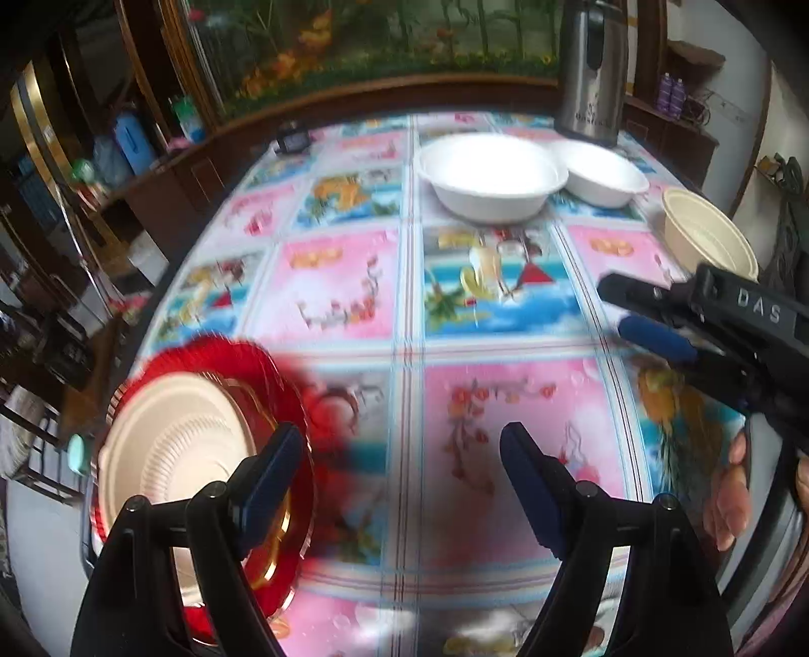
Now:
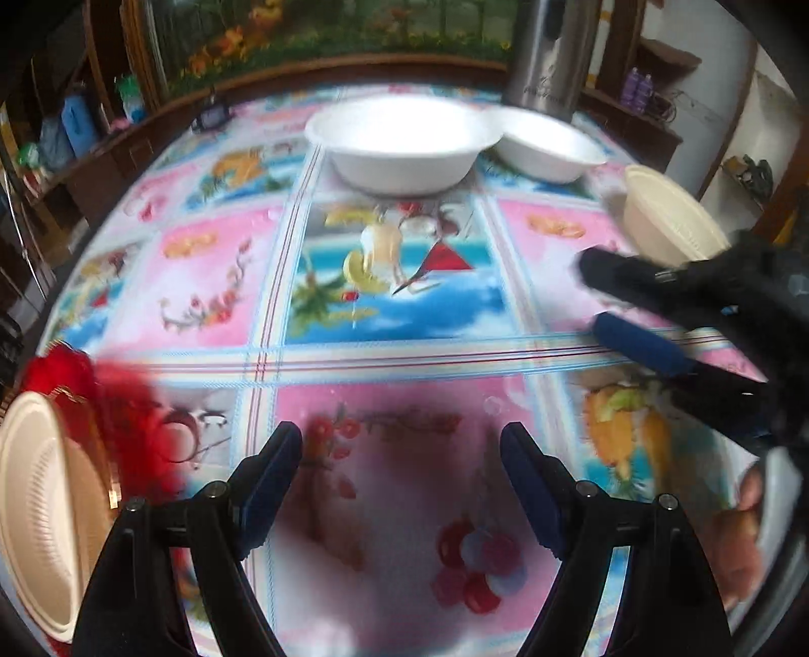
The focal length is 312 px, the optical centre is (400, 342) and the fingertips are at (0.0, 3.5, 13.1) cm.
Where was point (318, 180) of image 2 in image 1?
[421, 208]
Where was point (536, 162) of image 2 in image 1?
[594, 192]
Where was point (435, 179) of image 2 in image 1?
[520, 212]
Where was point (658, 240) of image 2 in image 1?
[691, 253]
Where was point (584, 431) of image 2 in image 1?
[639, 399]
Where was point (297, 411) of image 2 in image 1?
[442, 384]
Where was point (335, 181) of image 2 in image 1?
[438, 210]
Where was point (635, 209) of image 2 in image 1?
[673, 227]
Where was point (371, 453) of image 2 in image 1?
[498, 411]
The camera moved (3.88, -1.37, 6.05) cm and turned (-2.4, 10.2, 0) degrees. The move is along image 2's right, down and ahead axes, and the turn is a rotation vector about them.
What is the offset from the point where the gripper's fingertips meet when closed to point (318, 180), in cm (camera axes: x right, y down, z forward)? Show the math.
Match in image 1: (421, 208)
Lens distortion: too large to triangulate
Depth by eye ≈ 23.4 cm
Right of the camera ≈ -7.1 cm
Down from the camera ≈ -13.8 cm
Offset = (right, down, depth) − fingertips = (-7.1, -13.8, 23.4) − (0.0, 3.5, 13.1) = (-7.1, -17.3, 10.3) cm
Between the fingers? no
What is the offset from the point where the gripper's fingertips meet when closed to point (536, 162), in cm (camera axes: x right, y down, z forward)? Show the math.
Match in image 1: (594, 192)
Lens distortion: too large to triangulate
Depth by eye ≈ 22.0 cm
Right of the camera ≈ 11.8 cm
Down from the camera ≈ -15.7 cm
Offset = (right, down, depth) − fingertips = (11.8, -15.7, 22.0) − (0.0, 3.5, 13.1) = (11.8, -19.2, 8.9) cm
Between the fingers? no
